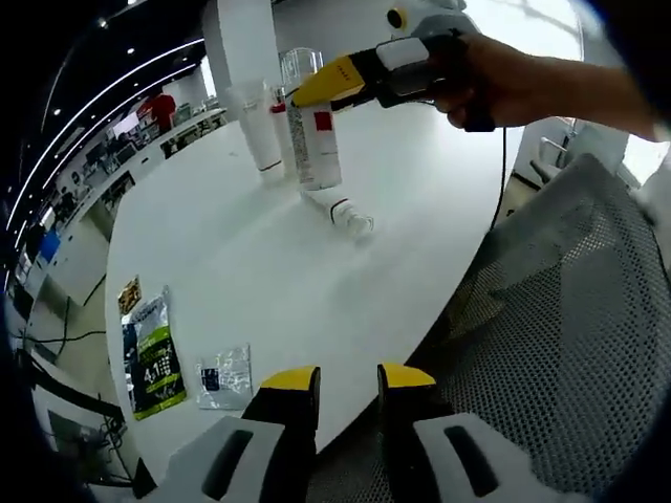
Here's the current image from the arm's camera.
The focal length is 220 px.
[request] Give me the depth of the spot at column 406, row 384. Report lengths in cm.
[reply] 8.4 centimetres
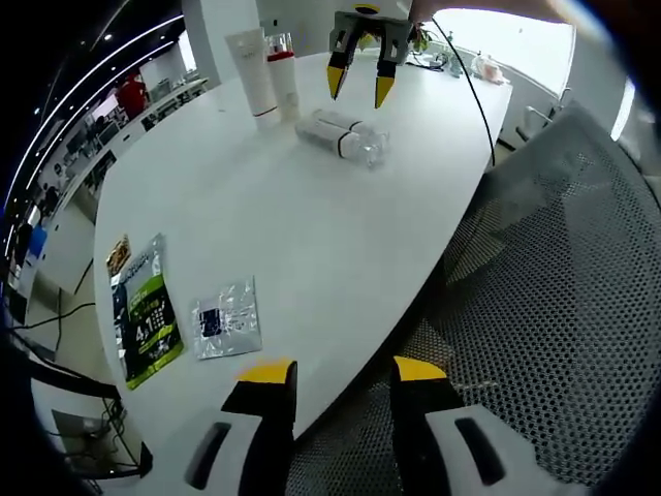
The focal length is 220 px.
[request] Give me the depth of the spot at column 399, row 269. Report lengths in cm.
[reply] 17.0 centimetres
